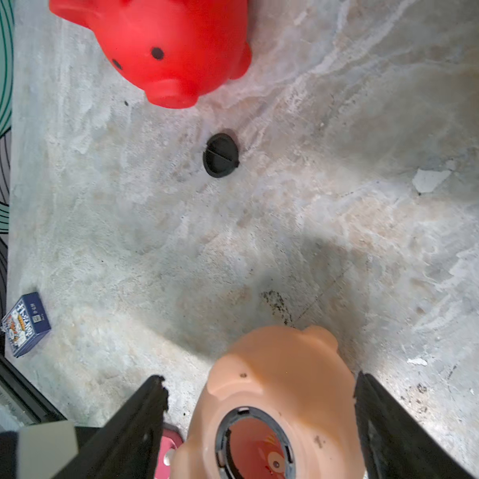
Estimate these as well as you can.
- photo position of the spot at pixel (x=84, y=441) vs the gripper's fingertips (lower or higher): Lower
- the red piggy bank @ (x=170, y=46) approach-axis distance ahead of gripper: 131 mm
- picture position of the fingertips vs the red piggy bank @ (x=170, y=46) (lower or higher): Lower
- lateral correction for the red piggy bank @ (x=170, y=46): Left
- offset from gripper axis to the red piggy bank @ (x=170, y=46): 52 mm to the left, then 111 mm up
